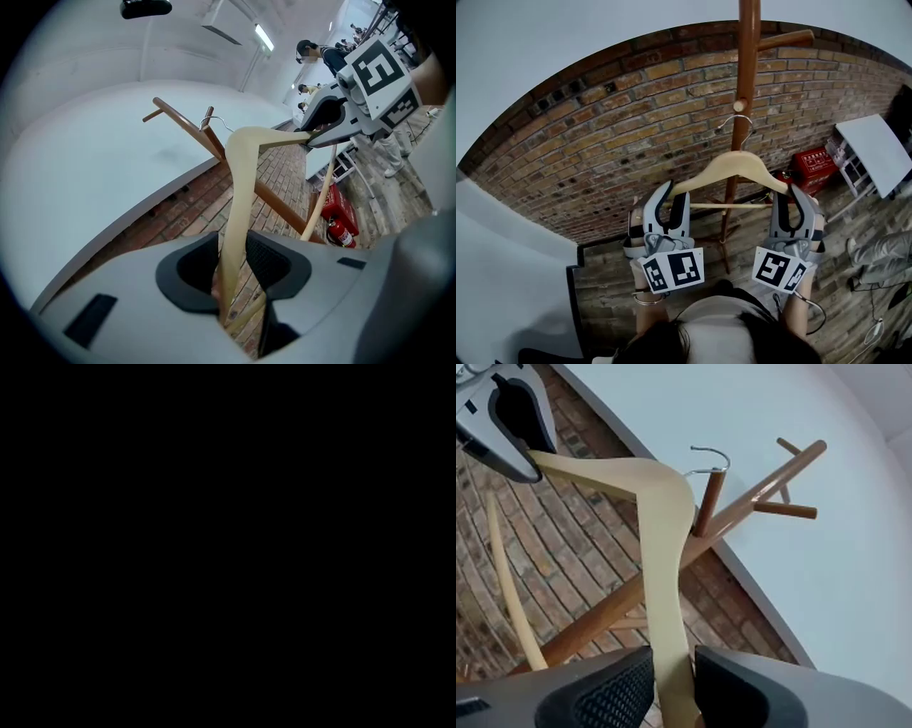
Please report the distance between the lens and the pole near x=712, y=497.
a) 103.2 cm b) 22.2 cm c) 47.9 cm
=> b)
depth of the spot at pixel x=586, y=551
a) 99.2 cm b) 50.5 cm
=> b)
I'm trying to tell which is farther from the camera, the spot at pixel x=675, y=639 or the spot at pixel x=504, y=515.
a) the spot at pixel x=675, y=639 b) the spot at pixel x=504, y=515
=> b)
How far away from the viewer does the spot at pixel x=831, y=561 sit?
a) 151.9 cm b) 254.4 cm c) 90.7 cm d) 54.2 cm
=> d)
